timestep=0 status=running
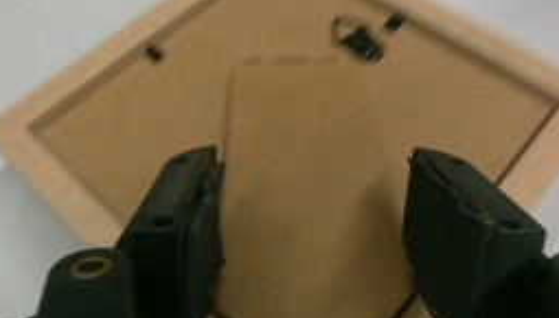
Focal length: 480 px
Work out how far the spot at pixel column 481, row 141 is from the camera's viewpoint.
Around 126 millimeters.
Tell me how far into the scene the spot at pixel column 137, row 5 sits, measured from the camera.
Roughly 195 millimeters.
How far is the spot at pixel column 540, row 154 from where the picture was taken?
It's about 120 millimeters away.
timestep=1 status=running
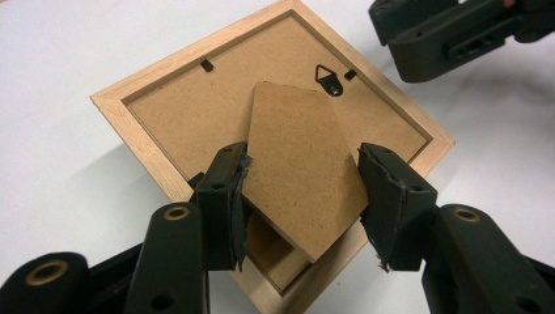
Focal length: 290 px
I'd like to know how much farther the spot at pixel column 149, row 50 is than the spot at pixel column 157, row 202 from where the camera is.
About 67 millimeters further away.
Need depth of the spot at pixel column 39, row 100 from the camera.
It's roughly 191 millimeters from the lens.
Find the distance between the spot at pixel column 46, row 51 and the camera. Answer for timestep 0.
Around 184 millimeters.
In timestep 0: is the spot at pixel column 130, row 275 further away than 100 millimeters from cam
nope
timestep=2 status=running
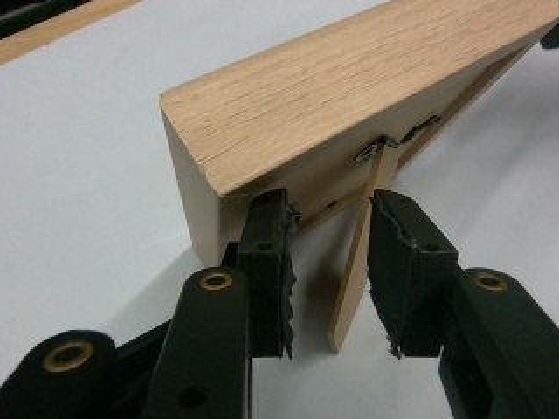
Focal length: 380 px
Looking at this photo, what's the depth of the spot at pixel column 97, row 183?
I'd say 236 millimeters.
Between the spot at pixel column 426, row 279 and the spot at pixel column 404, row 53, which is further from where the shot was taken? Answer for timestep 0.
The spot at pixel column 404, row 53 is more distant.
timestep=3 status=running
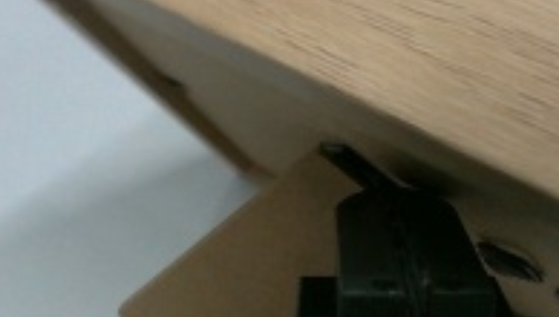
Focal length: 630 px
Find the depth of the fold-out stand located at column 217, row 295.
Approximately 144 millimeters.
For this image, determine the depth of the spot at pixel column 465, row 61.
Maybe 75 millimeters.
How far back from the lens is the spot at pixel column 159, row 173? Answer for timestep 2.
Roughly 238 millimeters from the viewpoint.
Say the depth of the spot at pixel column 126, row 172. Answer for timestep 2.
I'd estimate 241 millimeters.
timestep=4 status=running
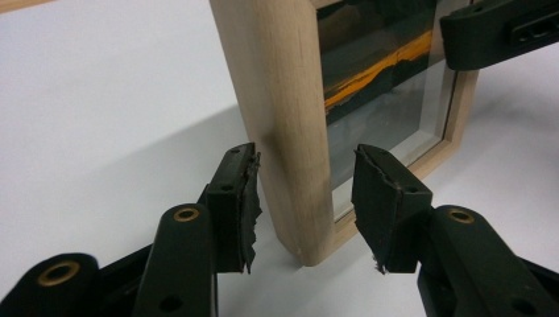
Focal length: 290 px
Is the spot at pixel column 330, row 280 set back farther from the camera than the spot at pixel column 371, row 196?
yep
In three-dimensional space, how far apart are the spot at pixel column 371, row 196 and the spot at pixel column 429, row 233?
Estimated: 19 millimeters.
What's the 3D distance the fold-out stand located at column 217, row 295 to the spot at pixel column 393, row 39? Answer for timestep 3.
Roughly 89 millimeters in a straight line.
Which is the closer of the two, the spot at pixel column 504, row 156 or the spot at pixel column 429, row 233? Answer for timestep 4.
It's the spot at pixel column 429, row 233.
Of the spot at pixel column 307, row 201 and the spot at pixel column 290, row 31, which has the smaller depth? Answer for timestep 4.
Should be the spot at pixel column 290, row 31.
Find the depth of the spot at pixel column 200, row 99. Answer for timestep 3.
It's about 155 millimeters away.
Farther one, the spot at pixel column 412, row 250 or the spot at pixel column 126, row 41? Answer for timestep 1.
The more distant is the spot at pixel column 126, row 41.
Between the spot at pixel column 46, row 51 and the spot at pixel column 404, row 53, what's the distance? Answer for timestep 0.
Roughly 134 millimeters.
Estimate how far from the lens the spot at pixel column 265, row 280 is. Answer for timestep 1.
That's 95 millimeters.
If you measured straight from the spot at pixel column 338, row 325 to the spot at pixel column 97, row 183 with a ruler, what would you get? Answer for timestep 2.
Approximately 171 millimeters.
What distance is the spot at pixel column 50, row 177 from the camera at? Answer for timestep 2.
About 243 millimeters from the camera.
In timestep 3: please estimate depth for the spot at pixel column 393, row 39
About 74 millimeters from the camera.
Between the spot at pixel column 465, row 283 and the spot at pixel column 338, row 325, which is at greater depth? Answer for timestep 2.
The spot at pixel column 338, row 325 is deeper.
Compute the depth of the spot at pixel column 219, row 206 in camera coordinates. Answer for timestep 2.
About 78 millimeters from the camera.
